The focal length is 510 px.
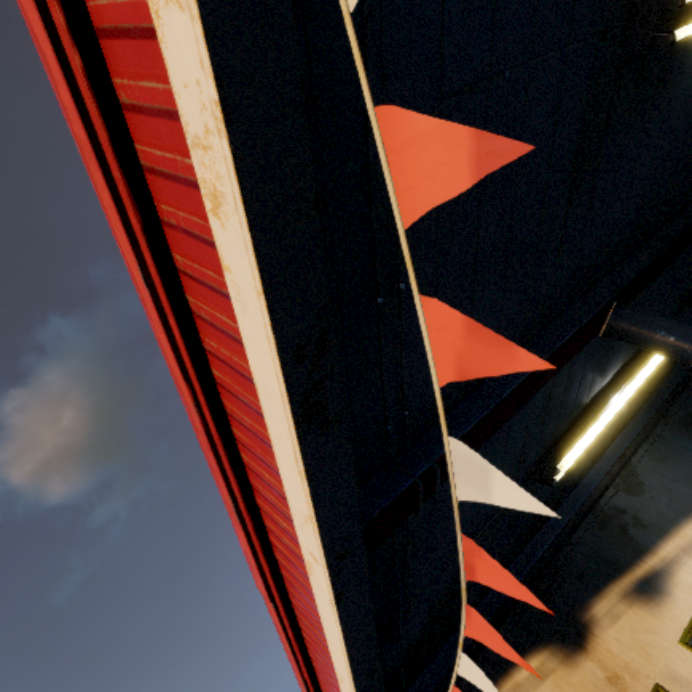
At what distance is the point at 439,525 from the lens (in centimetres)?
392

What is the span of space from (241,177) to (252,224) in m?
0.12

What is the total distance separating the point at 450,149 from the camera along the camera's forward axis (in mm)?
1133

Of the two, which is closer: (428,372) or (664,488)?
(428,372)

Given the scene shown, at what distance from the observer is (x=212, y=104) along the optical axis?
1184 millimetres

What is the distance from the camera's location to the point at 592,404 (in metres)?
5.72

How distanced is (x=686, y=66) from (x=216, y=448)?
416cm

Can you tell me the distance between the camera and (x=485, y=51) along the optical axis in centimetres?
222

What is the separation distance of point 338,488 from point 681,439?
303 inches

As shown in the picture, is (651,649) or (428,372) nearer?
(428,372)

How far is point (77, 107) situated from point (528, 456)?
15.0ft

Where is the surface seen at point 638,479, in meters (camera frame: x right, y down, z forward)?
(4.17, 1.93, 7.26)

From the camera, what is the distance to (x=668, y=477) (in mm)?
7240

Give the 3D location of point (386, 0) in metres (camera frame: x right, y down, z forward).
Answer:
(0.13, -1.11, 1.77)

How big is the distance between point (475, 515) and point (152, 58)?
4.19 m

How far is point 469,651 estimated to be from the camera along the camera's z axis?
534 centimetres

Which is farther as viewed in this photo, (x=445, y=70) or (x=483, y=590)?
(x=483, y=590)

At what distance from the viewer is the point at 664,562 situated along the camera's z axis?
20.4 ft

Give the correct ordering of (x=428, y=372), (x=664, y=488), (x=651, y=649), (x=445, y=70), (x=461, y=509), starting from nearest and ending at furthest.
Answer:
(x=445, y=70) < (x=428, y=372) < (x=461, y=509) < (x=651, y=649) < (x=664, y=488)

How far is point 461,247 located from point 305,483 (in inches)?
57.0

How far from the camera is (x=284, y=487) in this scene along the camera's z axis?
2.15 meters

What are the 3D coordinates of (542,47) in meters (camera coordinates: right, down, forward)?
(0.90, -1.36, 2.50)

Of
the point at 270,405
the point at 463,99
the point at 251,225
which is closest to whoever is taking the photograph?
the point at 251,225
